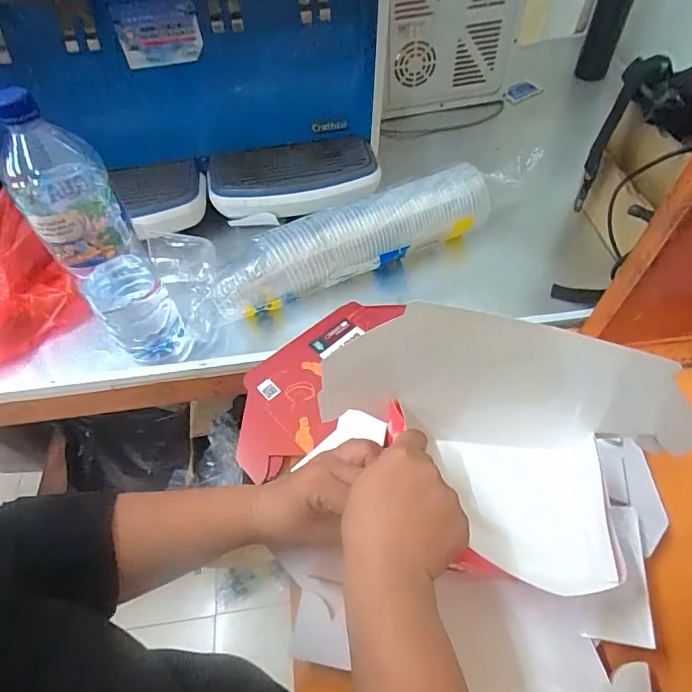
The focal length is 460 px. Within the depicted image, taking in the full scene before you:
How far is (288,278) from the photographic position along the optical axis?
0.603m

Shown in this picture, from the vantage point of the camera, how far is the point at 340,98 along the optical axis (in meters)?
0.877

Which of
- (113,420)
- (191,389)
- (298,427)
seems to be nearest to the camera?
(298,427)

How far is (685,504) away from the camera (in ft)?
1.512

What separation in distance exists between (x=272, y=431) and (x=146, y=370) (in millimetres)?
201

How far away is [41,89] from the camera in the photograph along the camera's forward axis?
0.578 meters

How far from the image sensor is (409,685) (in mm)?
249

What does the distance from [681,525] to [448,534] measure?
30.6 centimetres

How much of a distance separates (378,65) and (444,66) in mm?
290

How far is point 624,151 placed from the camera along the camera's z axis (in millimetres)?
583

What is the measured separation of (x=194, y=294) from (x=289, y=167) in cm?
26.7

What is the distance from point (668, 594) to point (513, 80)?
867 mm

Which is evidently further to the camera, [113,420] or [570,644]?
[113,420]

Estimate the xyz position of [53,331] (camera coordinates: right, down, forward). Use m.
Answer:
(-0.395, -0.019, 0.623)

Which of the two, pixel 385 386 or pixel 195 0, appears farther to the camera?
pixel 195 0

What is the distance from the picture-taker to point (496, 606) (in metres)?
0.404

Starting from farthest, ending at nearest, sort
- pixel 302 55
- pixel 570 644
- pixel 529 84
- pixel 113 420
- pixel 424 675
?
pixel 113 420
pixel 529 84
pixel 302 55
pixel 570 644
pixel 424 675

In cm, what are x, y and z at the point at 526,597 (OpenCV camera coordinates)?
(15.8, 21.9, 40.4)

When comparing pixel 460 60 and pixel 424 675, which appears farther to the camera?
pixel 460 60

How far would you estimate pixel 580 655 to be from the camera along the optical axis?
14.94 inches

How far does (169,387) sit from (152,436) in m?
0.780

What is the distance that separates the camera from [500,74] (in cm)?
86.2

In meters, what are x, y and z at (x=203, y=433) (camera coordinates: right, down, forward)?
(-0.347, 0.213, 1.124)
